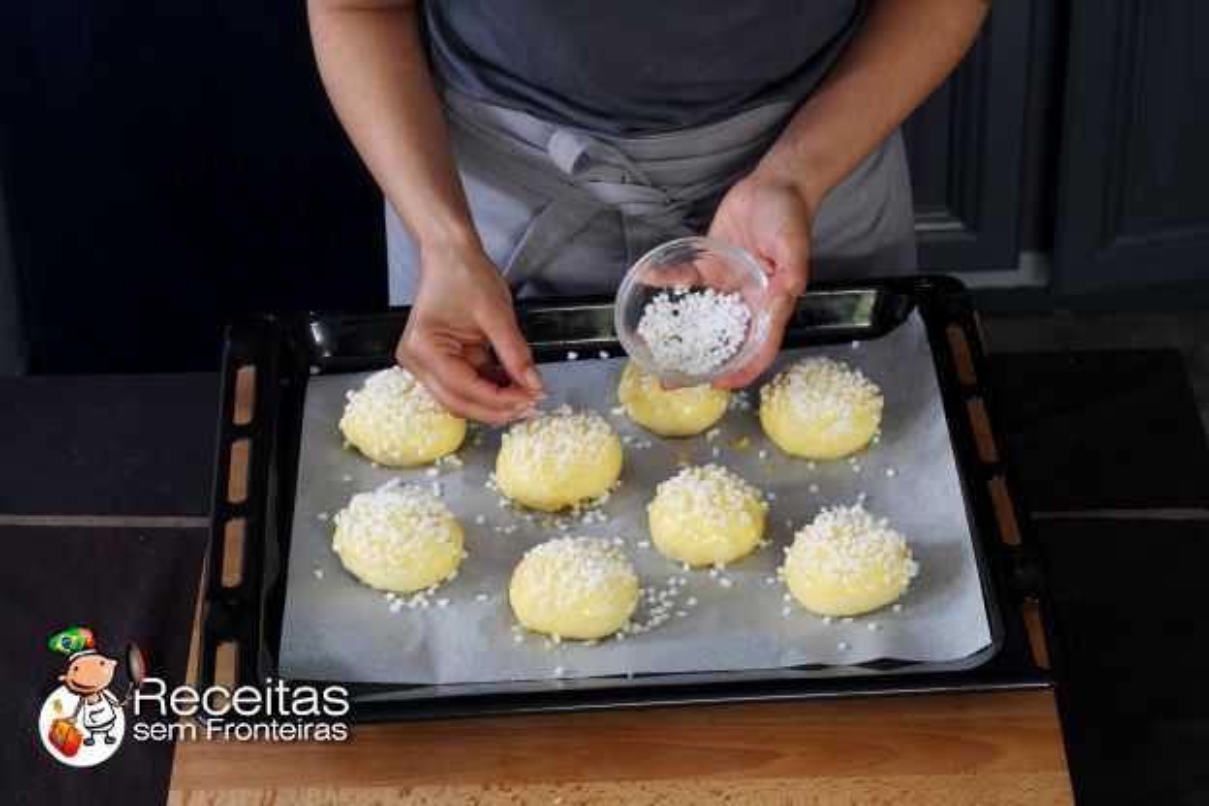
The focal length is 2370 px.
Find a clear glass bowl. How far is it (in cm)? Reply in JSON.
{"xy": [692, 276], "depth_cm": 133.7}
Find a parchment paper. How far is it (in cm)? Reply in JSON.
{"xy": [715, 617], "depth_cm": 125.9}
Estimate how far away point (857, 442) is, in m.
1.34
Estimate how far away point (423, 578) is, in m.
1.27
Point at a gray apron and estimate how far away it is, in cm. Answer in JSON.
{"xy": [642, 198], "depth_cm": 136.4}
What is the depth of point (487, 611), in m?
1.27
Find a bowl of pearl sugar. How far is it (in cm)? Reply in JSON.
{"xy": [692, 310], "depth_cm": 133.2}
